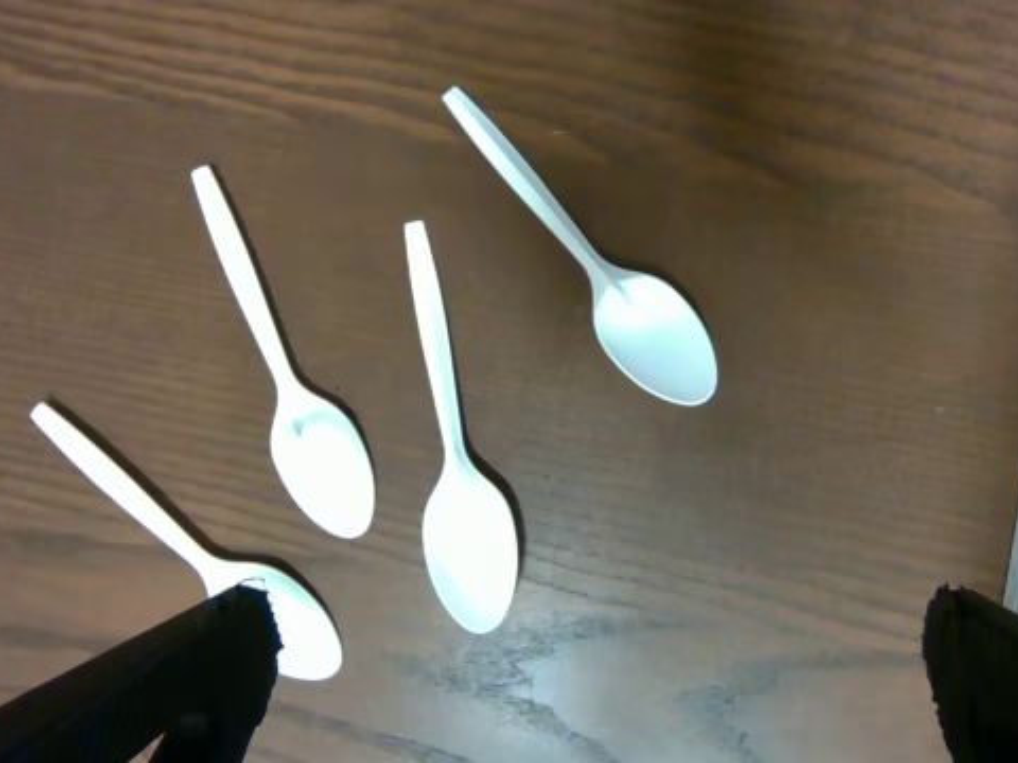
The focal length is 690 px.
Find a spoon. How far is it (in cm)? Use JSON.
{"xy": [652, 329], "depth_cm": 27.6}
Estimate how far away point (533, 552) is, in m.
0.282
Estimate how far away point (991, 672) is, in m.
0.079
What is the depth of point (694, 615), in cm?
27.9
